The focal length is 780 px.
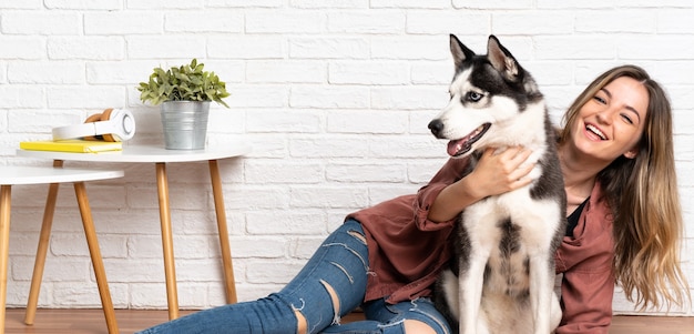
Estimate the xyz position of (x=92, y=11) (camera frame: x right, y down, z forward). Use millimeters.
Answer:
(-860, -525, 2641)

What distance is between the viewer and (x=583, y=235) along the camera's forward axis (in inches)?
81.9

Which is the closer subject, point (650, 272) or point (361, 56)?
point (650, 272)

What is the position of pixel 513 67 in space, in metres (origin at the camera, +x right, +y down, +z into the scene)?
(0.37, -0.22, 1.75)

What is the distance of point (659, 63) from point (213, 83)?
145 centimetres

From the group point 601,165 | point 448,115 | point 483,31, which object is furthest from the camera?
point 483,31

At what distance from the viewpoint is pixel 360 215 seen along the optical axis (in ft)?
7.32

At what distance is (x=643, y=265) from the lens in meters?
2.13

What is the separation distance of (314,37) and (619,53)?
1.01 m

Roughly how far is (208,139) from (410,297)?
0.99 metres

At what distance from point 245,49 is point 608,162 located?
1235 mm

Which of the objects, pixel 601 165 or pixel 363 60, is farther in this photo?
pixel 363 60

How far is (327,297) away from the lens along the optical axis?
200 cm

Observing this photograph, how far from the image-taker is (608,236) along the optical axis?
2.11 meters

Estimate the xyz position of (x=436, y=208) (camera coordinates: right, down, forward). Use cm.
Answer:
(23, 10, 199)

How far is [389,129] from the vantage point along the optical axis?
264 centimetres

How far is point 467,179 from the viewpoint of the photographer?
186 cm

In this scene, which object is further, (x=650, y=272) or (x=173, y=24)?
(x=173, y=24)

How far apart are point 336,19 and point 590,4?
83 cm

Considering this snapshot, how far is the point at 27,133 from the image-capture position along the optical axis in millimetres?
2699

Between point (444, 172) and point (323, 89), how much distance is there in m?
0.64

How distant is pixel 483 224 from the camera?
186cm

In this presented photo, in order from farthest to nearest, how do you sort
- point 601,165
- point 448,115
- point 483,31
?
point 483,31, point 601,165, point 448,115
